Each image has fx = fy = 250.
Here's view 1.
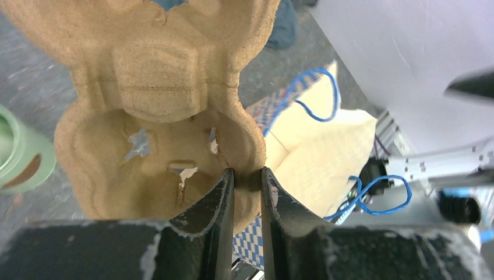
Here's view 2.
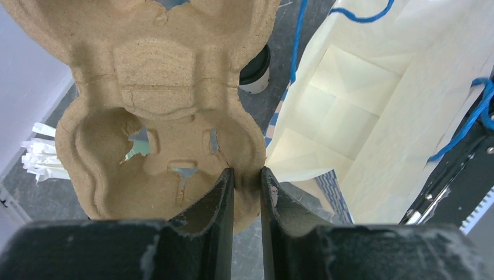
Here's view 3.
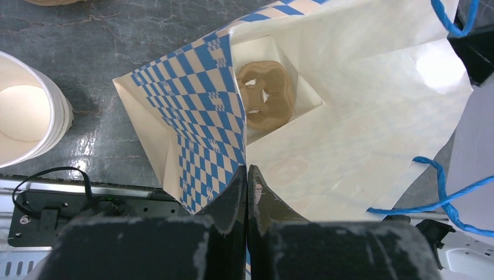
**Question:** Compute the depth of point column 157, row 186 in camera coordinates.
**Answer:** Depth: 38.5 centimeters.

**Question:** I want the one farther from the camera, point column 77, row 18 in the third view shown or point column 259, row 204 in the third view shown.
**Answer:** Point column 77, row 18 in the third view shown is farther.

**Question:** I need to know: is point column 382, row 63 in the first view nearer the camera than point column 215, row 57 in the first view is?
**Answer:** No.

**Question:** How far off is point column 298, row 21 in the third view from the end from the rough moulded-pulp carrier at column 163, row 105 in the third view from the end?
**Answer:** Roughly 74.1 centimeters.

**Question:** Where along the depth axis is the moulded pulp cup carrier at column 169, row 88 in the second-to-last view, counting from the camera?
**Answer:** Estimated at 11.1 centimeters.

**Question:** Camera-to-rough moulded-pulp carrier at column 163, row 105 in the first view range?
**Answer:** Roughly 11.5 centimeters.

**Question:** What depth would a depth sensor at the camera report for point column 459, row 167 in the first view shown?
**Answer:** I'd say 47.1 centimeters.

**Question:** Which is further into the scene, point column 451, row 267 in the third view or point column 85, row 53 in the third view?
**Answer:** Point column 451, row 267 in the third view is the farther one.

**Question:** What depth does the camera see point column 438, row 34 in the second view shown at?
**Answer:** 33.5 centimeters or so.

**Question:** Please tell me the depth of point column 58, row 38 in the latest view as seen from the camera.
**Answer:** Depth: 31.9 centimeters.

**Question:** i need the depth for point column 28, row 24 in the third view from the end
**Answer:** It's roughly 9.5 centimeters from the lens.

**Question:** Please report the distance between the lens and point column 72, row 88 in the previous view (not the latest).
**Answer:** It's roughly 61.5 centimeters from the lens.

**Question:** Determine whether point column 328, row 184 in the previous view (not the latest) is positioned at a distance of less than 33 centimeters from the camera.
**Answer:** Yes.

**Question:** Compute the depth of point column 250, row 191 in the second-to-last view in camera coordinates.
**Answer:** Close to 14.5 centimeters.

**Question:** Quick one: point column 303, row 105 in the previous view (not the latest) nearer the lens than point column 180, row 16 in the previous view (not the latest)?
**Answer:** No.

